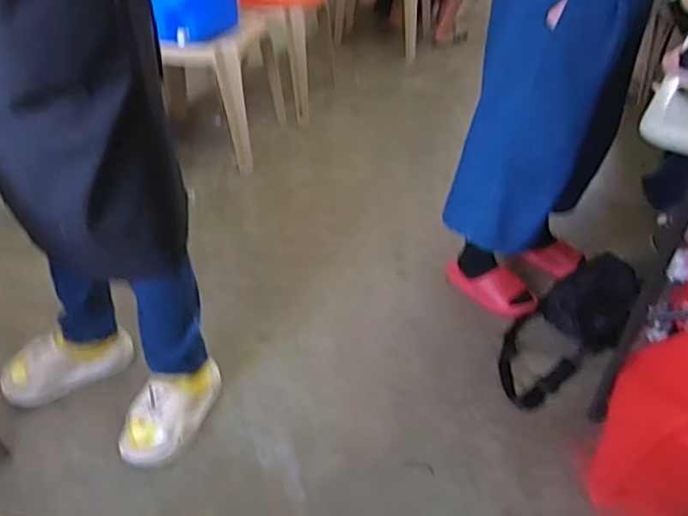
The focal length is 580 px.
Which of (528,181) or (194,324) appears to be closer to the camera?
(194,324)

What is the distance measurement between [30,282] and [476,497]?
1367mm

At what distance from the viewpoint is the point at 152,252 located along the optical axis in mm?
1027

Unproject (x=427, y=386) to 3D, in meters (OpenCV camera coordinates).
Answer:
(0.195, 0.299, 1.345)

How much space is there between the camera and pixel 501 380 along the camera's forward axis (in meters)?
1.364

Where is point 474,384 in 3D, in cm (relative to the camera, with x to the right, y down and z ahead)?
(30.5, 29.7, 135.6)

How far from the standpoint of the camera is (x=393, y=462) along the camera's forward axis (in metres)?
1.202

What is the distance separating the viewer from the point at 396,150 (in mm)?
2342

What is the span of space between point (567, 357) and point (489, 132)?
59.2cm

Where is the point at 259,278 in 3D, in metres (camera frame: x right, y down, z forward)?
(-0.251, 0.061, 1.734)

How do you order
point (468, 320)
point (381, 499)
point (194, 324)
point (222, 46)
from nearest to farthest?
point (381, 499)
point (194, 324)
point (468, 320)
point (222, 46)

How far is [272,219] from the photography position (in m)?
1.949

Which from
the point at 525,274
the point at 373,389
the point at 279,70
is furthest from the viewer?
the point at 279,70

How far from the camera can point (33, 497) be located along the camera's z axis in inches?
46.56

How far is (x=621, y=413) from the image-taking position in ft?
3.682

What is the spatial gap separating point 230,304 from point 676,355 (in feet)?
3.639

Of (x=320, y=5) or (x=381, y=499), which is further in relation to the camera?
(x=320, y=5)

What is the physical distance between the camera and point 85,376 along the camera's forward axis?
1.360 metres

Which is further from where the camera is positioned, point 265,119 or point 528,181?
point 265,119

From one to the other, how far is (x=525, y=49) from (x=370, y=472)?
0.921 metres

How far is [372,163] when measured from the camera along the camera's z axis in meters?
2.260

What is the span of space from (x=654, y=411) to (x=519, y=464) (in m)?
0.295

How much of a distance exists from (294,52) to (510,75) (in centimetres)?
141.1
